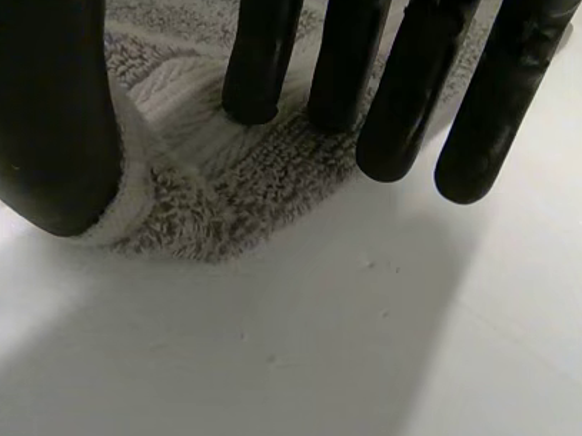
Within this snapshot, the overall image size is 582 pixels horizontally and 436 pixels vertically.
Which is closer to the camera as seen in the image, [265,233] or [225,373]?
[225,373]

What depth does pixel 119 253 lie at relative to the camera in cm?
12.5

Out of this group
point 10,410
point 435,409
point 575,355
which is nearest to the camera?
point 10,410

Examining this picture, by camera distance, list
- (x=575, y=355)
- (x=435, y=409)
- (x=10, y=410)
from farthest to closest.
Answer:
1. (x=575, y=355)
2. (x=435, y=409)
3. (x=10, y=410)

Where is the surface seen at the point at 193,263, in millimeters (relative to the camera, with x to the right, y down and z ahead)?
(-22, 10, 129)

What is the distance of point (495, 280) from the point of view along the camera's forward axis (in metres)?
0.17

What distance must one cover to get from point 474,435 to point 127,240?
3.50 inches

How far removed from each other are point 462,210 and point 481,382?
65 millimetres

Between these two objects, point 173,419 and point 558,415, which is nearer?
point 173,419

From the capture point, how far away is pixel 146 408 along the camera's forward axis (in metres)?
0.10

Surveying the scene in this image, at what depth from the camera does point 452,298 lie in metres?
0.15

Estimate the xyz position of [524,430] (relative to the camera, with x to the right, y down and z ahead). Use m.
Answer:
(0.054, 0.049, 0.131)

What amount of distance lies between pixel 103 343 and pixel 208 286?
0.088 feet

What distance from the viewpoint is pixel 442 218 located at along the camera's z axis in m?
0.18

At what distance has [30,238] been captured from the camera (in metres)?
0.12

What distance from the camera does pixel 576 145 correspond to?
25.3cm

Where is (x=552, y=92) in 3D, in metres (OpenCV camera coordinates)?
(0.137, -0.066, 0.295)

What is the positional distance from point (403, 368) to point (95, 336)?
6.9 centimetres

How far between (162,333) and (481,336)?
83 millimetres

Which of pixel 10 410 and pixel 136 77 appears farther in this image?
pixel 136 77

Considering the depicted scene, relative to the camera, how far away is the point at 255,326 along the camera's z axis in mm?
125

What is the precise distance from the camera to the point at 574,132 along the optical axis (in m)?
0.26

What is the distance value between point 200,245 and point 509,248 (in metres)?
0.10
